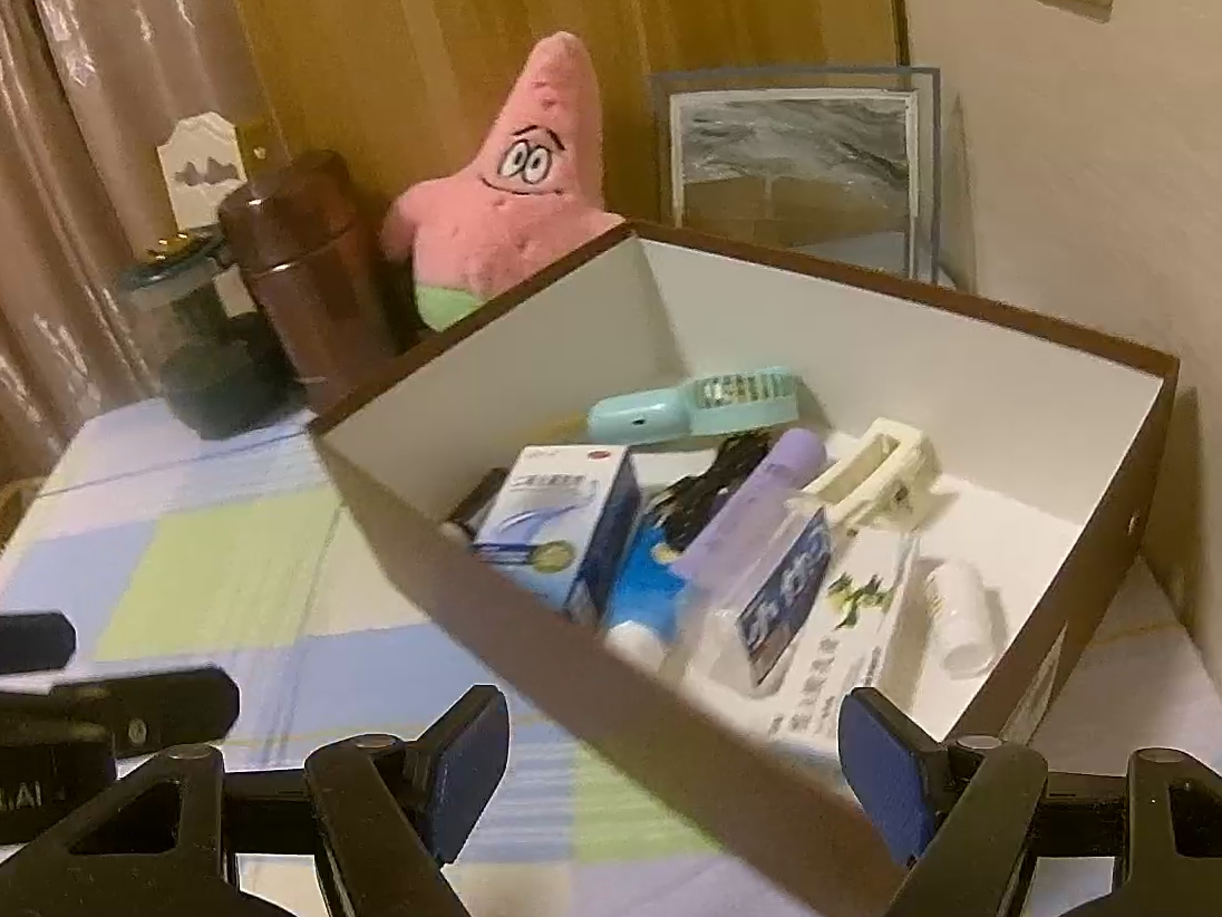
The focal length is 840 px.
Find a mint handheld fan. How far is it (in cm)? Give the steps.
Position in the image: (694, 405)
Opposite edges: (587, 424), (805, 396)
Apparent size = √((805 − 587)² + (424 − 396)²) = 220 px
True size ≈ 13.2 cm
Distance from the camera = focal length × true size ÷ apparent size = 840 × 13.2 ÷ 220 = 50.4 cm
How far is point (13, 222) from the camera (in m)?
1.294
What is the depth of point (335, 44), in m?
0.533
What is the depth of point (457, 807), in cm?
10.3
